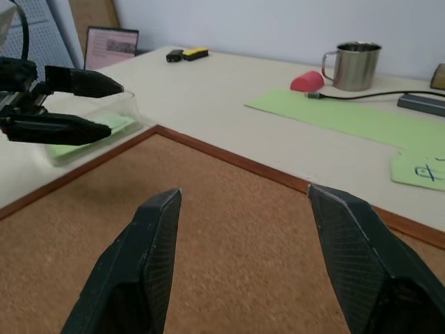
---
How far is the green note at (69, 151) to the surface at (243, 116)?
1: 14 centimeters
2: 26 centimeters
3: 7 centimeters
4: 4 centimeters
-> 2
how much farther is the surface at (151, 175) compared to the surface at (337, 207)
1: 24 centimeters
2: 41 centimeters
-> 1
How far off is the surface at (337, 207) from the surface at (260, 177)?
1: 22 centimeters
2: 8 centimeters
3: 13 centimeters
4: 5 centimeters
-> 1
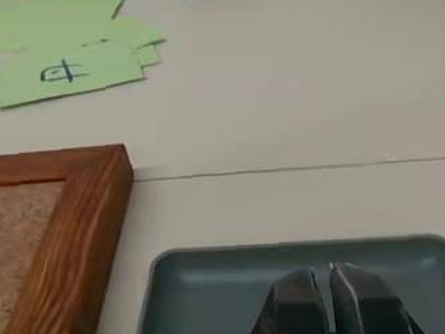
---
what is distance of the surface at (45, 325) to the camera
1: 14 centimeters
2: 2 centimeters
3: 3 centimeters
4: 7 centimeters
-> 1
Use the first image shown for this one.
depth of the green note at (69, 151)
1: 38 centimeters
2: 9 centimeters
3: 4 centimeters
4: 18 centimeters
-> 1
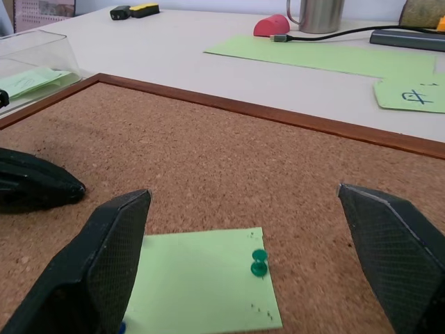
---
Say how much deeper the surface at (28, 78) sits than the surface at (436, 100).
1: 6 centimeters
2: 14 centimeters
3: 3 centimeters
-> 1
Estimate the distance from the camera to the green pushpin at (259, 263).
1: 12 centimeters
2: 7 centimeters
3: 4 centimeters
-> 1
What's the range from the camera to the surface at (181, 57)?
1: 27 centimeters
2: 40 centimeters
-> 2
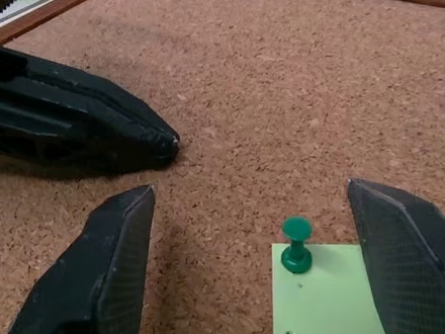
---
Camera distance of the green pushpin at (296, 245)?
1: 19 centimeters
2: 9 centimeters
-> 2
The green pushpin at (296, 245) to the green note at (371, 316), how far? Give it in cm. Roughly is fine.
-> 2 centimeters
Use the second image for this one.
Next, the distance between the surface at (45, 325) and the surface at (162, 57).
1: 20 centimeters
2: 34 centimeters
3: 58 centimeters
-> 1
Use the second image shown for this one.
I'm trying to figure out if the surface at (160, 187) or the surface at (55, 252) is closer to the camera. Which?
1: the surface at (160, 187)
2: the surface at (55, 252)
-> 2
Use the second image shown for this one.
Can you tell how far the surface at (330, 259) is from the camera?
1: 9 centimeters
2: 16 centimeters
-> 2
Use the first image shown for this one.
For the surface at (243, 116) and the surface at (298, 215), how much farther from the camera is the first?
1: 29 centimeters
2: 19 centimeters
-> 2
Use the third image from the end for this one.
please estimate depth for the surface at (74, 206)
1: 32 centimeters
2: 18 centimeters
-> 2
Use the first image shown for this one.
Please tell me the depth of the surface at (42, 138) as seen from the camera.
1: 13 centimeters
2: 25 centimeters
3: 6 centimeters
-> 2
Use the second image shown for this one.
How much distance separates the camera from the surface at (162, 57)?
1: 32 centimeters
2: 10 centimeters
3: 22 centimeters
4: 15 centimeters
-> 1
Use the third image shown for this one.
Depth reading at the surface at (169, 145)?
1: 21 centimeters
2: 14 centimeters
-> 1
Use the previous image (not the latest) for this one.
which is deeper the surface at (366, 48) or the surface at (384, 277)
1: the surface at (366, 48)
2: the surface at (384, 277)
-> 1
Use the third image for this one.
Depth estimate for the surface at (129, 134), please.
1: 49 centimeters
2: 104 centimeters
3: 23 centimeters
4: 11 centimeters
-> 3
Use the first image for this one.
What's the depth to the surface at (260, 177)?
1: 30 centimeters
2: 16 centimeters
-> 1
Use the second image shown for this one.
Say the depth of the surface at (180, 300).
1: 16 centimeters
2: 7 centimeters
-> 1
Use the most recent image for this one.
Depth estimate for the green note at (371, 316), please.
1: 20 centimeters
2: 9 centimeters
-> 2
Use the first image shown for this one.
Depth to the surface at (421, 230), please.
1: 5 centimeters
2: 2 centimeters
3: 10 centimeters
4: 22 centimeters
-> 4
